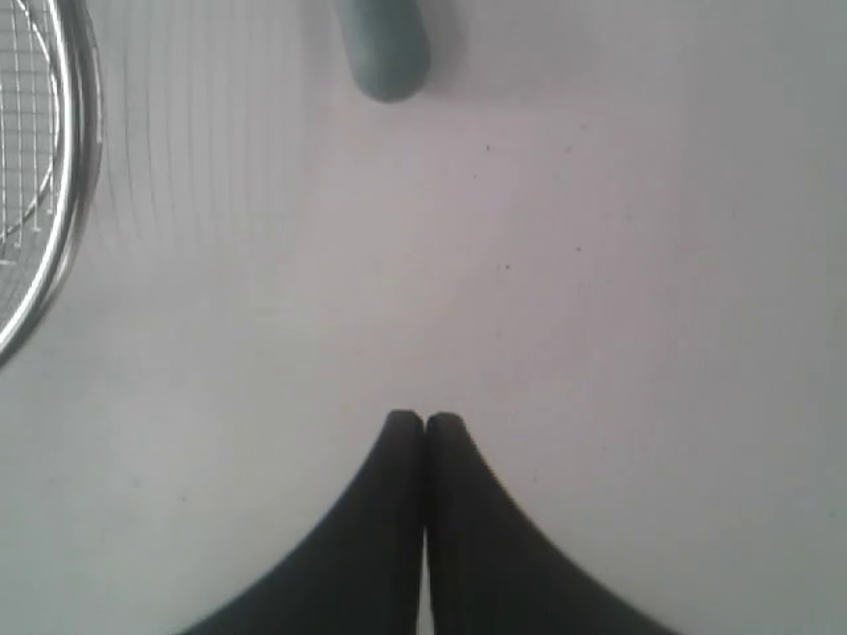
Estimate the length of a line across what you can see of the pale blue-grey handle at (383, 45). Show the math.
Physical size ≈ 2.4 cm
Opposite edges: (348, 55), (426, 35)
Size in pixels = sqrt((426 - 348)^2 + (55 - 35)^2) = 81 px
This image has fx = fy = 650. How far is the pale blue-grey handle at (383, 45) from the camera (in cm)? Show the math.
Depth = focal length * physical size / size in pixels = 650 * 2.4 / 81 = 19.3 cm
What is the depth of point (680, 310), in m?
0.208
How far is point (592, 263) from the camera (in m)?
0.209
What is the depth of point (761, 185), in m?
0.198
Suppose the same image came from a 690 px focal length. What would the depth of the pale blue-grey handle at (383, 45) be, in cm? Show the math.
Depth = focal length * physical size / size in pixels = 690 * 2.4 / 81 = 20.4 cm
